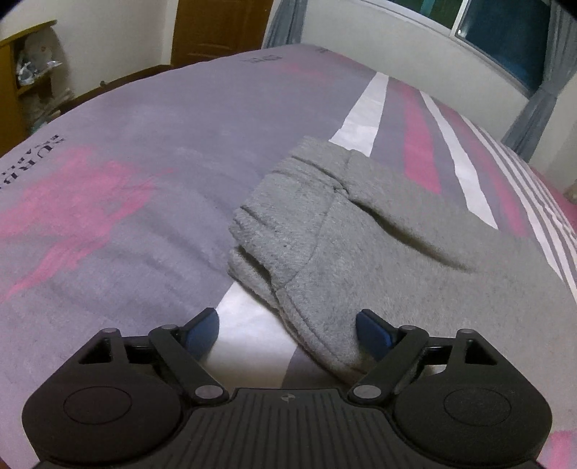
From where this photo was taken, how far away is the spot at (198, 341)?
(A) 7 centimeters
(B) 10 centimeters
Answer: (B)
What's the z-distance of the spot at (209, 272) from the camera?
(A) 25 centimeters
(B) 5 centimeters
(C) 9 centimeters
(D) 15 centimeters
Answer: (D)
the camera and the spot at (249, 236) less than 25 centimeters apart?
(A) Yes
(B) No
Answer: (A)
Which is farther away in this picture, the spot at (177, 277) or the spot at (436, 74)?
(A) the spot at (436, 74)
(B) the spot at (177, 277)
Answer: (A)
